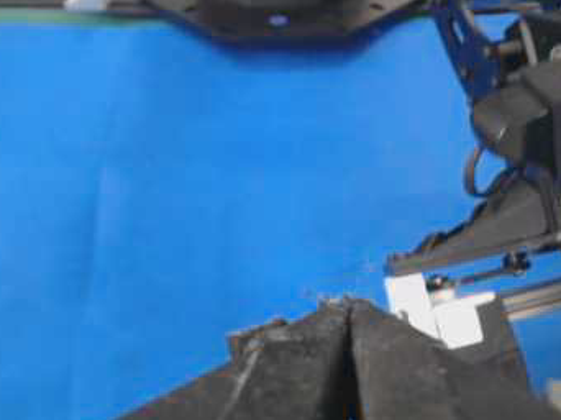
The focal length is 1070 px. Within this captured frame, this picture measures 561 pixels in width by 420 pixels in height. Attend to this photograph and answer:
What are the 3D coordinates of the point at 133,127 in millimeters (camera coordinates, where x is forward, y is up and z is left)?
(657, 50, 88)

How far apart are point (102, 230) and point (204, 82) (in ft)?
0.513

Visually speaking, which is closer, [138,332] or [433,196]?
[138,332]

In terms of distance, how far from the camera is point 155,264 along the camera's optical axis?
55.6 centimetres

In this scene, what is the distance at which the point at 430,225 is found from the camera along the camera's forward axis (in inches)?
22.64

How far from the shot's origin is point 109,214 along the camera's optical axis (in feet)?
1.933

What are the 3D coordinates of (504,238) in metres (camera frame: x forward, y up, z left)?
(0.386, -0.010, -0.082)

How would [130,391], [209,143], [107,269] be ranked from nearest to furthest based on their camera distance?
[130,391] < [107,269] < [209,143]

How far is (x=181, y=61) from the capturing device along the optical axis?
2.354 feet

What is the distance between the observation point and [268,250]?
1.845ft

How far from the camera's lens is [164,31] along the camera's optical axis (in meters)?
0.748

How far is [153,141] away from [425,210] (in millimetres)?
170

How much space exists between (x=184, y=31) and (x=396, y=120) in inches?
6.97

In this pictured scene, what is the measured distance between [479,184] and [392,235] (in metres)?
0.069

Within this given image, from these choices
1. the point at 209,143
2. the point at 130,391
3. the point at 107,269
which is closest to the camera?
the point at 130,391

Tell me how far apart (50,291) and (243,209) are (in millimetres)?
115

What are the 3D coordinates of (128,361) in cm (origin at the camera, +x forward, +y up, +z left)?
(50.1, -7.1, 7.1)

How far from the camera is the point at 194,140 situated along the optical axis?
64.4 cm

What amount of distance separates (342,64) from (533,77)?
13.89 inches

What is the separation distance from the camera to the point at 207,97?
682mm

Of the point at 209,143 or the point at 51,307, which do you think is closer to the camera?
the point at 51,307

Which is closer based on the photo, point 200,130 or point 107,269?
point 107,269

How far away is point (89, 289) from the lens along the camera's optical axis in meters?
0.542
